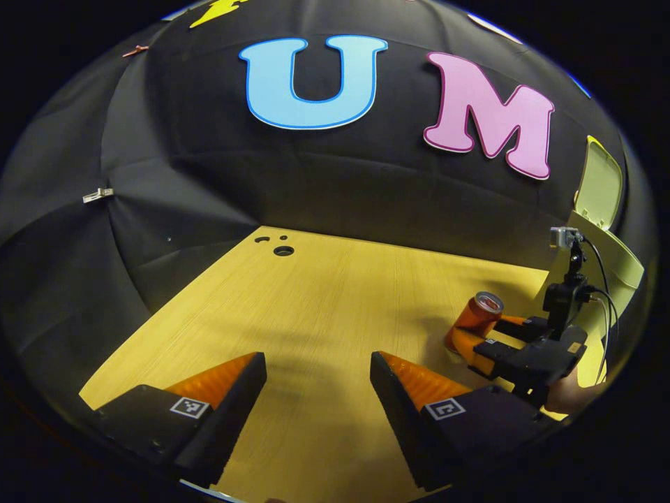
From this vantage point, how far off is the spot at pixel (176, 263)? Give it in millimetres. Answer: approximately 585 millimetres
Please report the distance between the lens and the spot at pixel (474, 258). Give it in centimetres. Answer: approximately 57.6 centimetres
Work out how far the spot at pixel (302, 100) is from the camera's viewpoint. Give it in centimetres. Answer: approximately 37.5 centimetres
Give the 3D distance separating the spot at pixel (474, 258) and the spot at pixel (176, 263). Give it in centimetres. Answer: approximately 92.0 centimetres
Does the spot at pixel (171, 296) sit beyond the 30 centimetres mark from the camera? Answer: yes
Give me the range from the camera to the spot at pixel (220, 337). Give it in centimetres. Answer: approximately 30.5 centimetres
